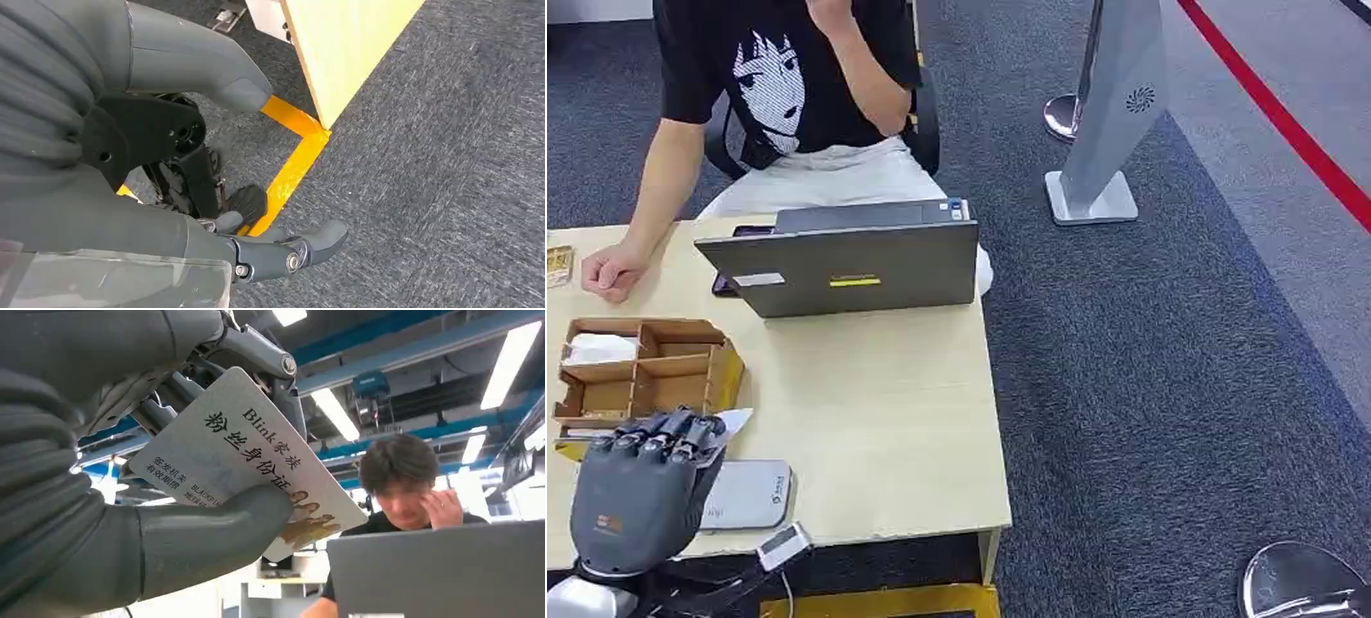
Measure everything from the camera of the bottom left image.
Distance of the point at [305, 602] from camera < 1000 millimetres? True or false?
False.
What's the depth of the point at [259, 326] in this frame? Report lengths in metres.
2.203 metres.
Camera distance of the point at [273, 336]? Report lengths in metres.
2.343 metres.
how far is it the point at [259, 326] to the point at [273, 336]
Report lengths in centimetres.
17.7 centimetres.
